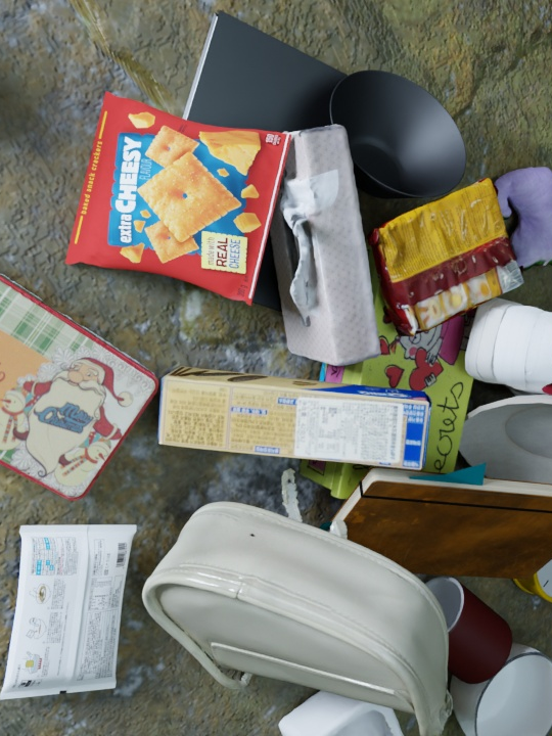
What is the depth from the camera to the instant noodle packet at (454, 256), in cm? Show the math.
Opposite edges: (380, 288), (508, 233)
Real size parallel to the image plane ≈ 11.4 cm
Size in the image = sqrt((508 - 380)^2 + (288 - 233)^2) = 139 px
Focal length ≈ 940 px
Distance = focal length * real size / size in the image = 940 * 11.4 / 139 = 77.1 cm
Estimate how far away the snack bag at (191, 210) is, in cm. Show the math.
Opposite edges: (85, 174), (272, 217)
Real size parallel to the image plane ≈ 14.2 cm
Size in the image = sqrt((272 - 85)^2 + (217 - 174)^2) = 192 px
Distance = focal length * real size / size in the image = 940 * 14.2 / 192 = 69.5 cm
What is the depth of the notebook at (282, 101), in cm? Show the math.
Opposite edges: (318, 62), (254, 302)
Real size parallel to the image plane ≈ 20.3 cm
Size in the image = sqrt((318 - 254)^2 + (302 - 62)^2) = 248 px
Distance = focal length * real size / size in the image = 940 * 20.3 / 248 = 76.9 cm
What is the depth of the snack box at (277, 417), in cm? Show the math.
Opposite edges: (160, 404), (427, 433)
Real size parallel to the image plane ≈ 21.1 cm
Size in the image = sqrt((427 - 160)^2 + (433 - 404)^2) = 269 px
Distance = focal length * real size / size in the image = 940 * 21.1 / 269 = 73.7 cm
